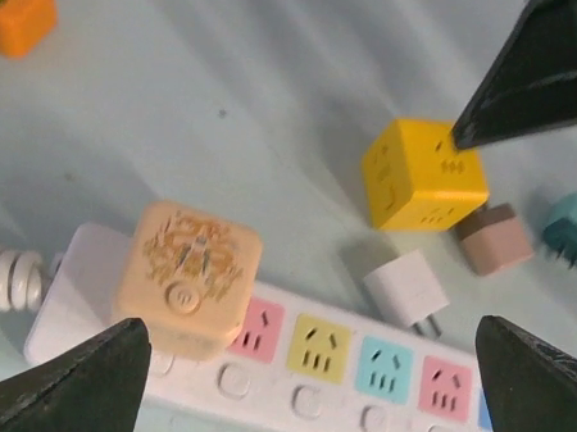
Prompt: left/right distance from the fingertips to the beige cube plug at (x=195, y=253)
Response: left by 5.3 centimeters

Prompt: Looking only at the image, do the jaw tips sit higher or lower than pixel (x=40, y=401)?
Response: higher

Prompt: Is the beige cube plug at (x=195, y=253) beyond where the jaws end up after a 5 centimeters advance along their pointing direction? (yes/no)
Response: yes

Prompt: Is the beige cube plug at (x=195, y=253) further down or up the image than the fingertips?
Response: up

